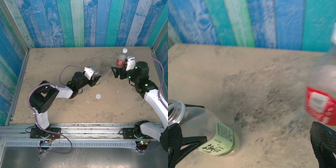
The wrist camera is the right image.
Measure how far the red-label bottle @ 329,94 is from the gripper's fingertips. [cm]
14.3 cm.
